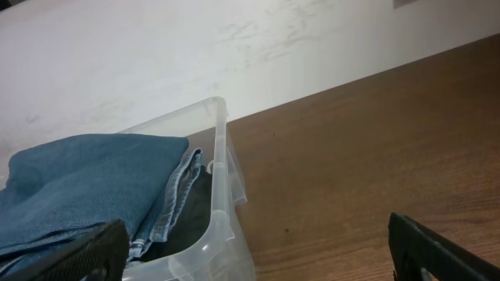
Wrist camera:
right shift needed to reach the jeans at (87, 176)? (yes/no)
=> no
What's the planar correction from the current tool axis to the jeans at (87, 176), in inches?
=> Move 7.3 in left and 3.4 in down.
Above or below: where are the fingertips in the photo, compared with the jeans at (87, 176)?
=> The fingertips appear below the jeans at (87, 176) in the photo.
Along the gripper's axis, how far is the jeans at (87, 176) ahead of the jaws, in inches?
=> Close to 6.8 in.
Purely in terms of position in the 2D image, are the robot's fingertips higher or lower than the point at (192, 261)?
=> In the 2D image, the robot's fingertips appear higher than the point at (192, 261).
